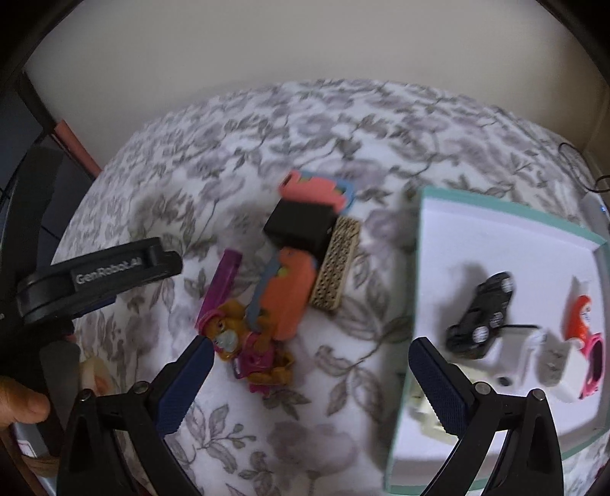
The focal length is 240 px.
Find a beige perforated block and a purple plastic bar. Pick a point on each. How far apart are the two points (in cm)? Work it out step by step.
Beige perforated block: pixel (337, 267), depth ≈ 17.8 cm
Purple plastic bar: pixel (221, 286), depth ≈ 19.8 cm
Gap in the image plane ≈ 10.1 cm
Depth gap = 19.8 − 17.8 = 2.0 cm
Straight-line distance = √(gap in the image plane² + depth gap²) = √(10.1² + 2.0²) = 10.3 cm
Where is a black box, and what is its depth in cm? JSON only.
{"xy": [300, 225], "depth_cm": 18.4}
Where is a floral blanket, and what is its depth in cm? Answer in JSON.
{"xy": [228, 160], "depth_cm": 29.2}
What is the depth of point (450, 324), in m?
0.153
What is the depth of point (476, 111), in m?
0.254
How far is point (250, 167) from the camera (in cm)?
27.3
